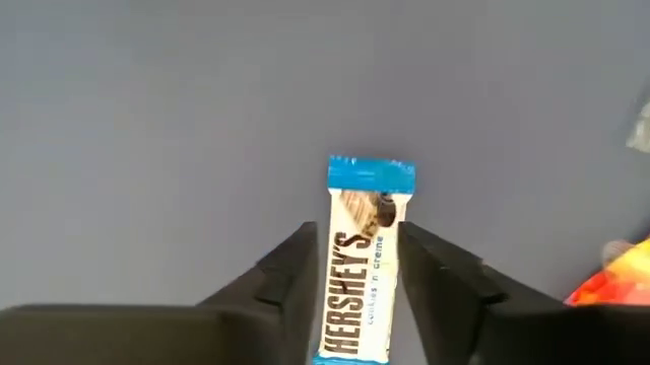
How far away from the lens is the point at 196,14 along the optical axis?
0.127m

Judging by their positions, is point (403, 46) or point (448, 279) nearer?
point (448, 279)

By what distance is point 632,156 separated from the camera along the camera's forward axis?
0.133 metres

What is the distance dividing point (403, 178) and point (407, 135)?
25 mm

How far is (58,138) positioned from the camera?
0.134m

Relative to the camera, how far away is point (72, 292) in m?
0.143

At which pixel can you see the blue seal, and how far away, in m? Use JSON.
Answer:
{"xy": [371, 174], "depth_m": 0.117}

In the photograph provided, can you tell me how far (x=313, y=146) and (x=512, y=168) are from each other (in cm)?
8.2

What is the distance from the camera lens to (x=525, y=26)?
0.127 meters

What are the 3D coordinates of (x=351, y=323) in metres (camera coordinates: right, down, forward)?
(0.010, 0.056, 0.134)

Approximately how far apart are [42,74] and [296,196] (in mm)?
113

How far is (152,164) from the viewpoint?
135 millimetres

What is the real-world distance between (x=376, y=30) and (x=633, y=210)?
0.426 feet

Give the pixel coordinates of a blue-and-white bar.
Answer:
(364, 243)

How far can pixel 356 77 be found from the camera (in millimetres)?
130

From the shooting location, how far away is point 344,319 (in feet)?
0.436

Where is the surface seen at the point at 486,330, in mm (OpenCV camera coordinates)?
(28, 25, 56)

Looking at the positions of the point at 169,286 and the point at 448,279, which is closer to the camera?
the point at 448,279

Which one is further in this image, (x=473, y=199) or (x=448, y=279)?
(x=473, y=199)
